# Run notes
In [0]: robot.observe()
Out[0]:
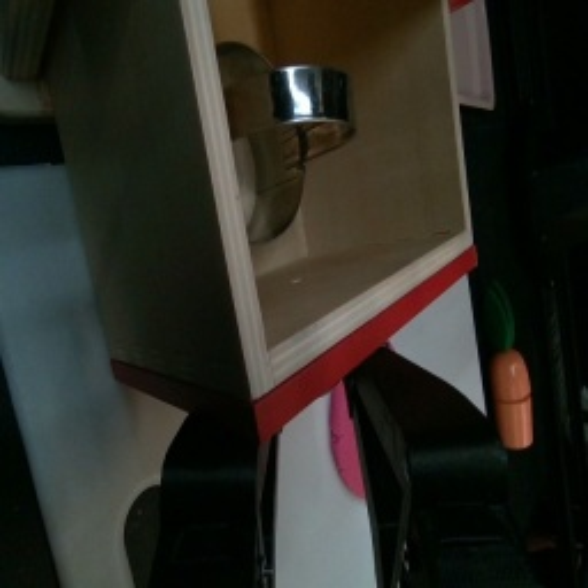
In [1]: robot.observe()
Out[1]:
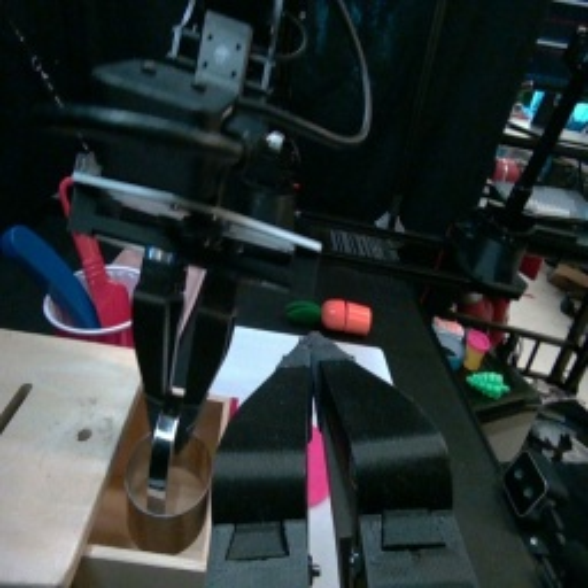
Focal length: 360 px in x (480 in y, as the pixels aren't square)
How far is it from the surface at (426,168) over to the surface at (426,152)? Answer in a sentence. The distance separating the surface at (426,168) and the surface at (426,152) is roughly 2.5cm.
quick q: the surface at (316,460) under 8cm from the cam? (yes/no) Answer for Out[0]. no
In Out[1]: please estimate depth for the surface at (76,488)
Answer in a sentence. Judging by eye, the surface at (76,488) is 18.9cm from the camera.
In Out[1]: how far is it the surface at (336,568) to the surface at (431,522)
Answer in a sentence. Measured in 3D, the distance from the surface at (336,568) to the surface at (431,522) is 24.9cm.
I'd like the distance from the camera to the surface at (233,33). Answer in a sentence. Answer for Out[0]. The surface at (233,33) has a depth from the camera of 14.7cm.
